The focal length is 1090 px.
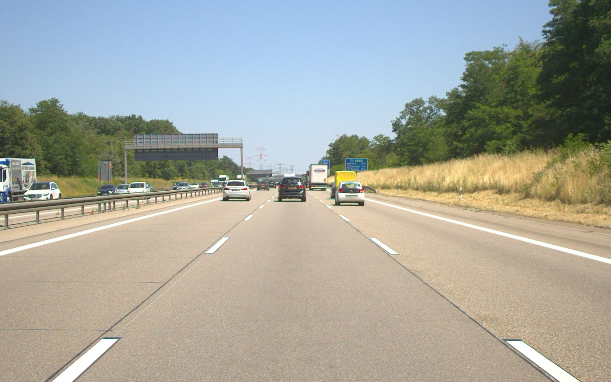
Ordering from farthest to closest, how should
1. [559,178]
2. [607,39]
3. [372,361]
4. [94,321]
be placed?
[607,39] > [559,178] > [94,321] > [372,361]

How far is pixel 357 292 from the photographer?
47.8 ft

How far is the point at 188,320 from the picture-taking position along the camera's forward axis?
11643 millimetres

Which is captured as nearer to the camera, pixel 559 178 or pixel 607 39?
pixel 559 178

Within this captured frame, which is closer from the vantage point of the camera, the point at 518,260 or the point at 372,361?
the point at 372,361

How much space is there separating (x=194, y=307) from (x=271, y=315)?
116 centimetres

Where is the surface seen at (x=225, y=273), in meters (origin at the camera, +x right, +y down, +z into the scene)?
(-1.23, 1.36, 17.36)

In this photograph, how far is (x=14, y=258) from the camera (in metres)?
19.7

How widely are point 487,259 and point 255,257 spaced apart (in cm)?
438

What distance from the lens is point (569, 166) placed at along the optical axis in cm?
5312

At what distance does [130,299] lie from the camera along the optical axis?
44.4 ft

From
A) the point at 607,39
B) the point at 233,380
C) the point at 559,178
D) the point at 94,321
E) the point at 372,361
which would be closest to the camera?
the point at 233,380

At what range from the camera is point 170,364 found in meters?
9.00

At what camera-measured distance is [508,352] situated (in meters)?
9.60

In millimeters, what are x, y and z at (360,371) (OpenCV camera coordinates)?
(447, 1441, 8601)

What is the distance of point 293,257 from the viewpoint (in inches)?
826

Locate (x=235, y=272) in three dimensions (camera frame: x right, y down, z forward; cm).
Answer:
(-109, 137, 1763)

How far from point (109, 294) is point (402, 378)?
664 cm

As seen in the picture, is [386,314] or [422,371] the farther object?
[386,314]

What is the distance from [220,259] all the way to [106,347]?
1029 cm

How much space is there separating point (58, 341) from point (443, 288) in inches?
255

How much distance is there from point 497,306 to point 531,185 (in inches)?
1820

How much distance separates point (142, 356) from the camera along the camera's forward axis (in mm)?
9284
